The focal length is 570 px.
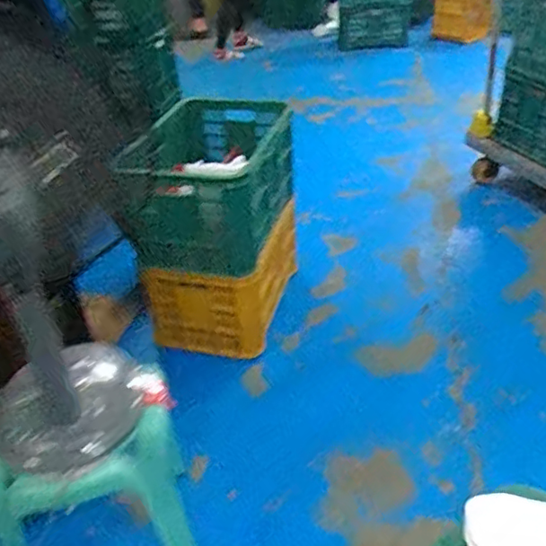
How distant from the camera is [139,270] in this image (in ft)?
5.320

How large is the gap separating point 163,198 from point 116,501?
2.329 feet

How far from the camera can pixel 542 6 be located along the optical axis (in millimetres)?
1959

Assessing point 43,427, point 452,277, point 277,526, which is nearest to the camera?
point 43,427

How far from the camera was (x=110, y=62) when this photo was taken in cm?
233.6

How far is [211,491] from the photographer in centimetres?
136.2

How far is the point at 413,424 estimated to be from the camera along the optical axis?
1.492 metres

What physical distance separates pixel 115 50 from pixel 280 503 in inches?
74.59

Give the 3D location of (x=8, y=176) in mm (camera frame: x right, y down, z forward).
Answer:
(-377, -138, 812)

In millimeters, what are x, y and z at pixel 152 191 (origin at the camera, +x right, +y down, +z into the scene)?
(-286, -192, 1348)

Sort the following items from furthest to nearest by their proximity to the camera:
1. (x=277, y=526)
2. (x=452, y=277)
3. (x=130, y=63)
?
(x=130, y=63) → (x=452, y=277) → (x=277, y=526)

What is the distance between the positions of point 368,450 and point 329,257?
0.715m

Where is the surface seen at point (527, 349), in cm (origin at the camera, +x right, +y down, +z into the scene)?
(73.5, 22.2, 164.5)

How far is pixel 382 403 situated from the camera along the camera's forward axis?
5.161 feet

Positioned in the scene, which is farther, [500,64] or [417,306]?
[500,64]

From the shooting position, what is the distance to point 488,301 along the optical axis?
185.5 cm

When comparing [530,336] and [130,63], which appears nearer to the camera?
[530,336]

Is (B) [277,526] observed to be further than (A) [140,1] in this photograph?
No

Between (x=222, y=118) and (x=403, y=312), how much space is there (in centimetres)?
81.9

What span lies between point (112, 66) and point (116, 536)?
184.2 centimetres

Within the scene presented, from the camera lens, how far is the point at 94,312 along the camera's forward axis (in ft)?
5.921

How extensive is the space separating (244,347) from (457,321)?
2.142 feet

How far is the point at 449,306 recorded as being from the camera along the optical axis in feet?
5.965
